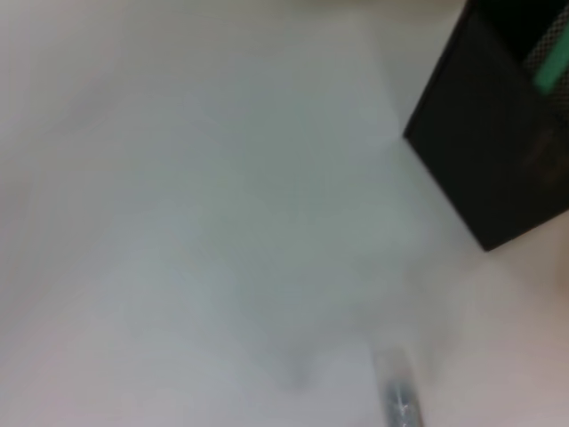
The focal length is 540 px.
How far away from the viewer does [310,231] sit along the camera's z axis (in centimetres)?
26.3

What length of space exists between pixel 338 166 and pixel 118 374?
143 millimetres

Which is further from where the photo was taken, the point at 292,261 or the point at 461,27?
the point at 292,261

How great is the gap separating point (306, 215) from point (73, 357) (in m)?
0.126

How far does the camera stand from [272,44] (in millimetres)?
293

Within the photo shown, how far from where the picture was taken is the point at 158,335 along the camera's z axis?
0.249m

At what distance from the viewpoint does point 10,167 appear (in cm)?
27.3

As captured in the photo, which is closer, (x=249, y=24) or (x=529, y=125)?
(x=529, y=125)

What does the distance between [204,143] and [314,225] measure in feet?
0.233

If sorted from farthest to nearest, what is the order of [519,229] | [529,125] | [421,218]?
[421,218] > [519,229] > [529,125]

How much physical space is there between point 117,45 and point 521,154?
21.3 centimetres

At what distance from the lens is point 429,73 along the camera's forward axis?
28.7 centimetres

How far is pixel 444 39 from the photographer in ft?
0.957

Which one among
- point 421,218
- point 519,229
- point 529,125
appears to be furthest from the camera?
point 421,218

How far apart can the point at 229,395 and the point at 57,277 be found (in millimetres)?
99

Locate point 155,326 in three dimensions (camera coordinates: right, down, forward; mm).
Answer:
(-63, 52, 251)

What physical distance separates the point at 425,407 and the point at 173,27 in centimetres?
23.1

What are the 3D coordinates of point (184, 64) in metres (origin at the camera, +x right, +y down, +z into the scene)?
(-0.057, -0.080, 0.289)

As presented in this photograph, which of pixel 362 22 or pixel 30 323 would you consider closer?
pixel 30 323

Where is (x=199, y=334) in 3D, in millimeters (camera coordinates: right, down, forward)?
(-42, 55, 249)

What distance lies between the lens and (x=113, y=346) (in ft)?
0.814

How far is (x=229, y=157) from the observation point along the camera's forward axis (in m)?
0.274

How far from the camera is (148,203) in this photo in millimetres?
267
